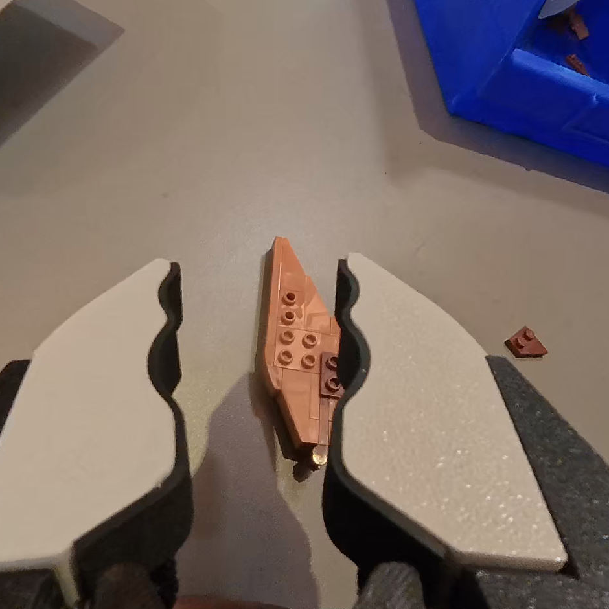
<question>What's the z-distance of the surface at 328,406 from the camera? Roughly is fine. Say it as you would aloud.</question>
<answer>seventeen centimetres</answer>
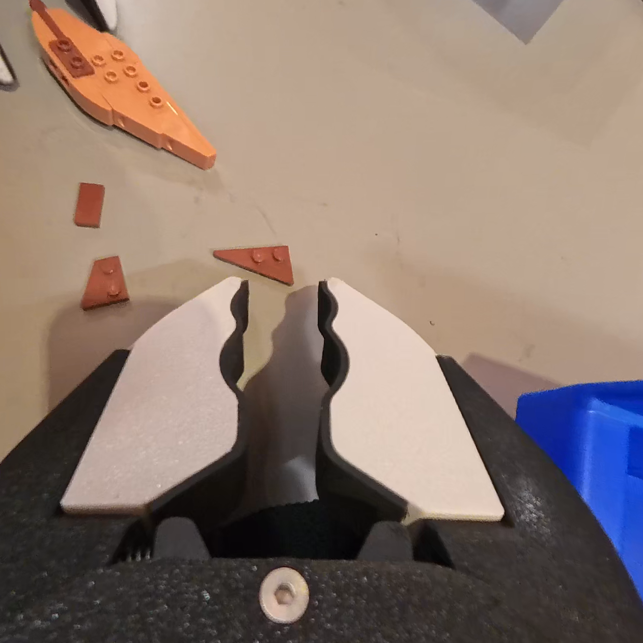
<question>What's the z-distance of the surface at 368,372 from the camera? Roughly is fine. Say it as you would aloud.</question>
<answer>nine centimetres</answer>
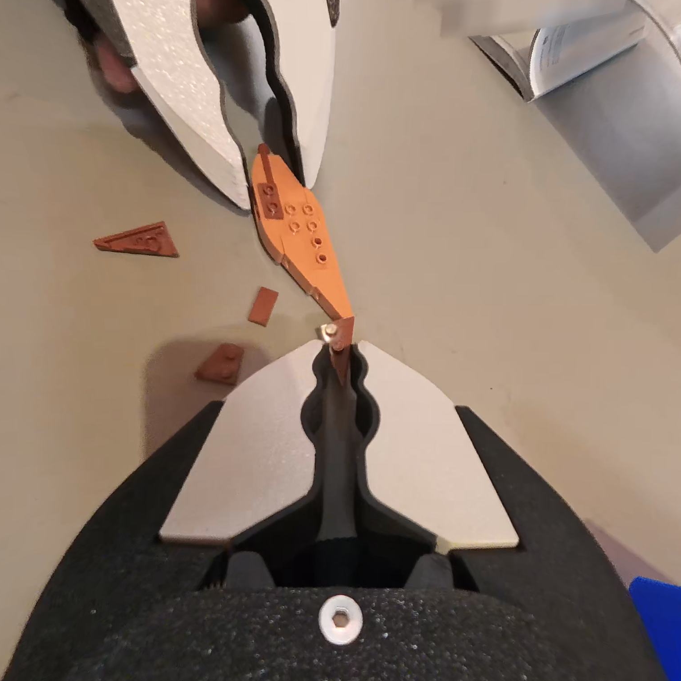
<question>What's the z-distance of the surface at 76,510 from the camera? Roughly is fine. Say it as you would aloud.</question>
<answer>twelve centimetres</answer>
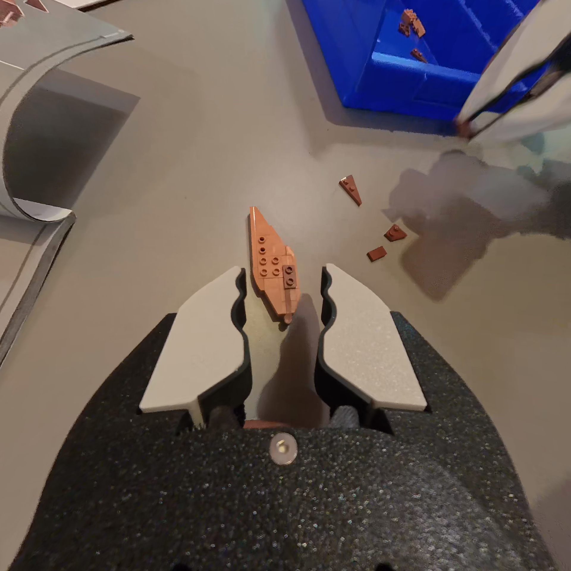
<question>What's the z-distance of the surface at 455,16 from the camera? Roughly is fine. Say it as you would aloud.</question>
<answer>thirty-one centimetres</answer>
